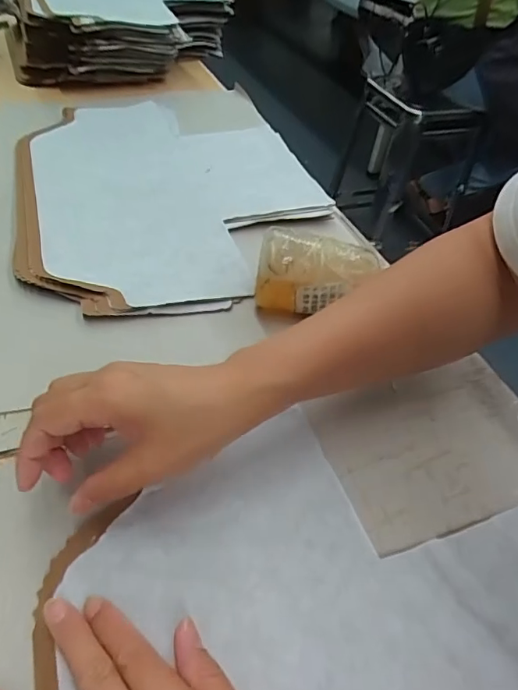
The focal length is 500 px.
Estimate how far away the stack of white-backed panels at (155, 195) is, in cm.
56.1
